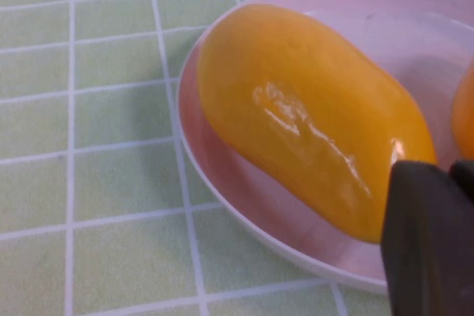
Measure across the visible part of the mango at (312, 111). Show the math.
Physical span ≈ 6.2 cm
Edges: (266, 172), (359, 50)
Span in pixels = √((359 − 266)² + (172 − 50)²) = 153 px
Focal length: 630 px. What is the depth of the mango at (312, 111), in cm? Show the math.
Depth = focal length × physical span ÷ span in pixels = 630 × 6.2 ÷ 153 = 25.5 cm
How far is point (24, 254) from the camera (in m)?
0.249
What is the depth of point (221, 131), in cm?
25.5
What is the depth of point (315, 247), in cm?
24.0
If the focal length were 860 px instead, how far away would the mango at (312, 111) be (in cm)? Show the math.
Depth = focal length × physical span ÷ span in pixels = 860 × 6.2 ÷ 153 = 34.8 cm
